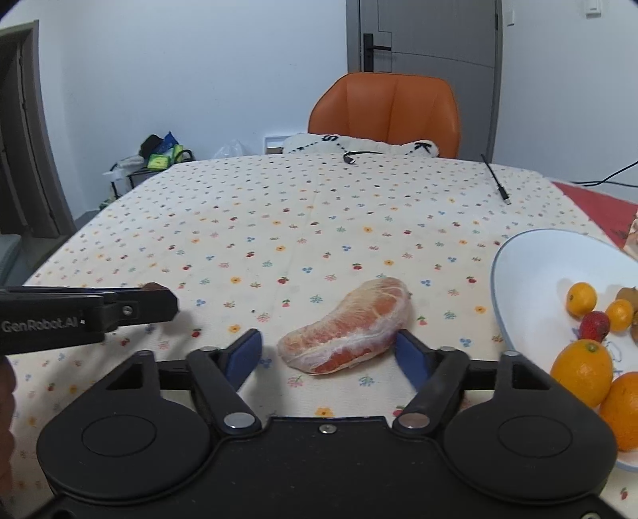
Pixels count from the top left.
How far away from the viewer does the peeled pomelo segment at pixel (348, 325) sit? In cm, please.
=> 15.5cm
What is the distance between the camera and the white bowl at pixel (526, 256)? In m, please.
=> 0.181m
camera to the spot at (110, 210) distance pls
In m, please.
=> 0.357m
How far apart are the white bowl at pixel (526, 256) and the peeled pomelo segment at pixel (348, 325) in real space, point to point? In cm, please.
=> 14.1cm
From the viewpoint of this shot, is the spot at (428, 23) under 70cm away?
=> no
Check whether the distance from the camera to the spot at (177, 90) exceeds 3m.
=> no
